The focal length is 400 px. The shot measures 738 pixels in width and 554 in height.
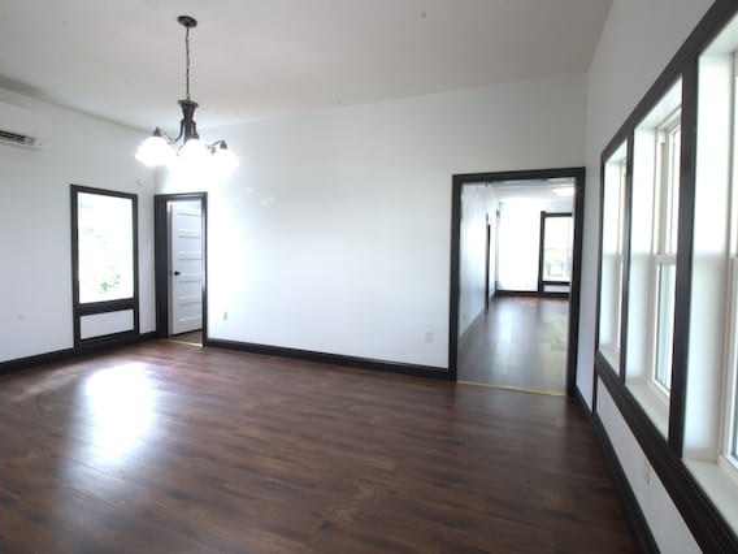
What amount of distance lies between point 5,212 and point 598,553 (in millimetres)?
5766

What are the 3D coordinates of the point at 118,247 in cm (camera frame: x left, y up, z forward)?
(345, 40, 548)

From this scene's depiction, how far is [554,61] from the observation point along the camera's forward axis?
11.4ft

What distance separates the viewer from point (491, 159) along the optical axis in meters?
4.03

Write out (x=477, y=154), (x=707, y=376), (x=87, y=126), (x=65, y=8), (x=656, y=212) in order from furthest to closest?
1. (x=87, y=126)
2. (x=477, y=154)
3. (x=65, y=8)
4. (x=656, y=212)
5. (x=707, y=376)

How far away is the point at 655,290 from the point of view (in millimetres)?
2139

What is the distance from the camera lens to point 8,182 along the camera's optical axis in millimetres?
4197

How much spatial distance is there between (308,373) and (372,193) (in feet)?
7.03

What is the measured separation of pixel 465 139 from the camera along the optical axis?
4.12 metres

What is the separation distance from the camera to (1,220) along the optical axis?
4169 millimetres

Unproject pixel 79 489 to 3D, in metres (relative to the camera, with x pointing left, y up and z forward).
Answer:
(1.66, -1.22, 2.27)

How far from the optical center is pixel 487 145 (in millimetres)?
4036

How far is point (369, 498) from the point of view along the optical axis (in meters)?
2.23

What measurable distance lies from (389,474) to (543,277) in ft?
35.5

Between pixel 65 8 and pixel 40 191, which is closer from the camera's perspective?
pixel 65 8

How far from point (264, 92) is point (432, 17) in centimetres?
206

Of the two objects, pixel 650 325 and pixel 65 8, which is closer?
pixel 650 325

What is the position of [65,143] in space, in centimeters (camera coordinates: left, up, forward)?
(359, 157, 469)

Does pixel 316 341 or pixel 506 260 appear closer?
pixel 316 341

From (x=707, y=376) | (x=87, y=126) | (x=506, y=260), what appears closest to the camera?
(x=707, y=376)

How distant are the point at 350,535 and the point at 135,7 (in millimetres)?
3485

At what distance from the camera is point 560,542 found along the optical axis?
75.2 inches

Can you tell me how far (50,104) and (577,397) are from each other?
6.41 metres
